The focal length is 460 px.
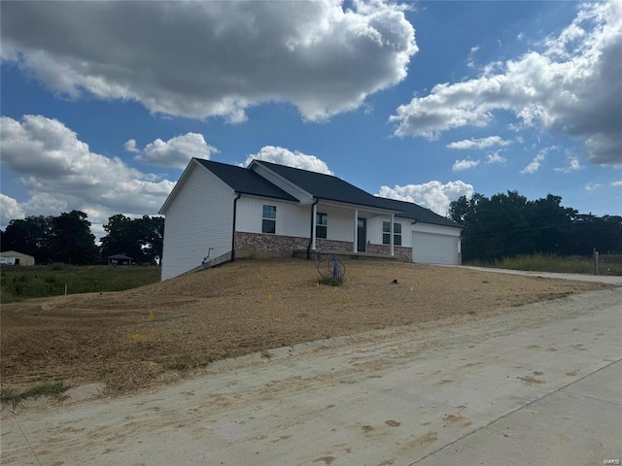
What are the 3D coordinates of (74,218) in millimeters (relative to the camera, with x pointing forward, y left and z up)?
(72375, 37388, 2226)

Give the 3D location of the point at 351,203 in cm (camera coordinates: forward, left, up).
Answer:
(2180, -192, 141)

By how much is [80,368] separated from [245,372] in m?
2.25

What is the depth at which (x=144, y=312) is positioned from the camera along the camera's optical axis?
10516 mm

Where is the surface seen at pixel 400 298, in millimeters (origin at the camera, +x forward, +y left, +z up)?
(11375, -2232, -1629)

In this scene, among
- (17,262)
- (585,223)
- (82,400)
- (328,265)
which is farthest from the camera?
(17,262)

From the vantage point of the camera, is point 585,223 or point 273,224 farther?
point 585,223

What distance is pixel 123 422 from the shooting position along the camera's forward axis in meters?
4.27

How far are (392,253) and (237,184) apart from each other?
9.02m

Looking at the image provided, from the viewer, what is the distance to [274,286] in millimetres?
13125

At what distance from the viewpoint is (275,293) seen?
12.1 metres

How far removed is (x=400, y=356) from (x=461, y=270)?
44.6 ft

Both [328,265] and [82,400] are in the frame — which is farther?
[328,265]

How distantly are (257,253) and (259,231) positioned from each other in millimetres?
1036

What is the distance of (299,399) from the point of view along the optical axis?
4.71 meters

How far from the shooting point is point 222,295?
12.6m

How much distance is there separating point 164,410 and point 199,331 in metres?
3.33

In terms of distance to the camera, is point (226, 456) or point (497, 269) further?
point (497, 269)

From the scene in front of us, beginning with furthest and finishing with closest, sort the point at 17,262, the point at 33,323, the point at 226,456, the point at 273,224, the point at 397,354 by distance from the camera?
the point at 17,262 > the point at 273,224 > the point at 33,323 > the point at 397,354 > the point at 226,456

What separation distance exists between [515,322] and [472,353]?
2911 mm

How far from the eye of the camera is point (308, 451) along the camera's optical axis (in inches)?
137

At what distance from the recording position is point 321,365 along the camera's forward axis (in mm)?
6059

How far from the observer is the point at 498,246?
52062mm
